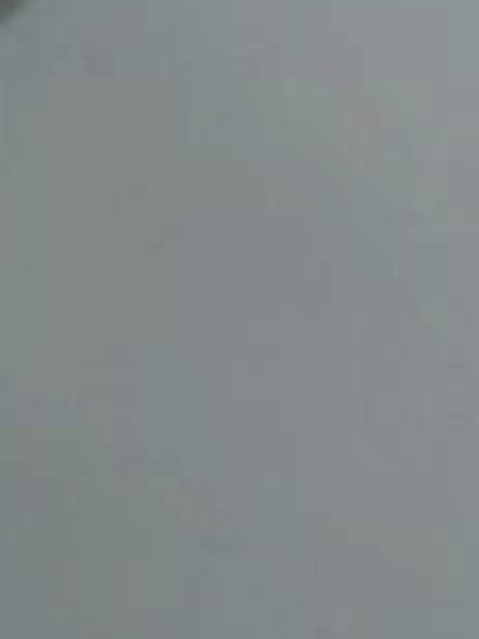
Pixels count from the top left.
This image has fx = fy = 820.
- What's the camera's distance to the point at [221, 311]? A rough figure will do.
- 11 in
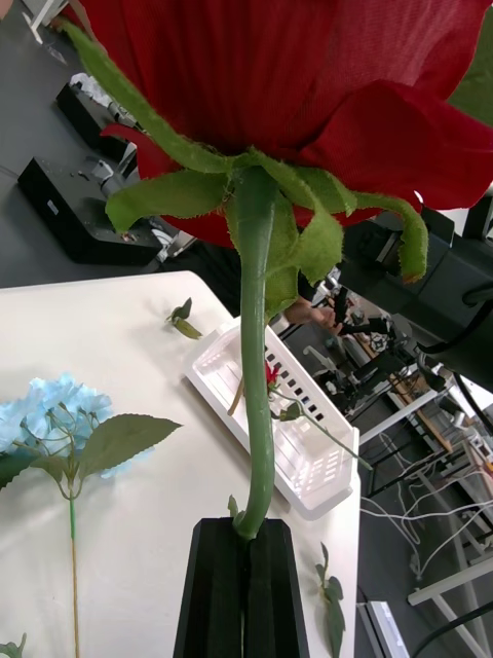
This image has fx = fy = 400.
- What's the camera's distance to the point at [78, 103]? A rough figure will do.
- 128 in
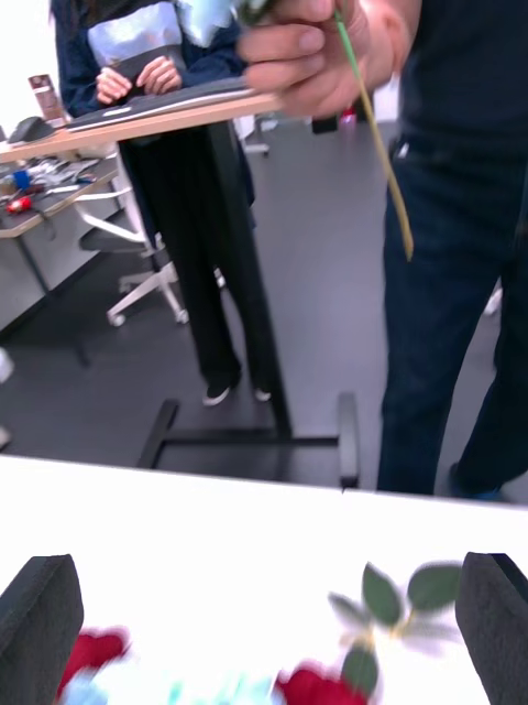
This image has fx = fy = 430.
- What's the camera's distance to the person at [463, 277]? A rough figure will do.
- 25 in
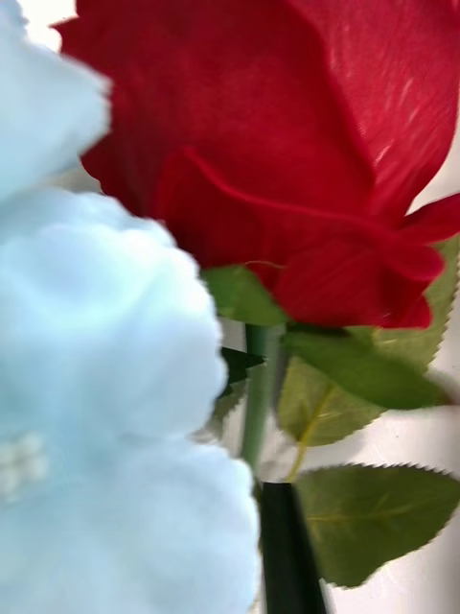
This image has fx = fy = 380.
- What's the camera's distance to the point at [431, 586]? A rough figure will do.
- 5 in
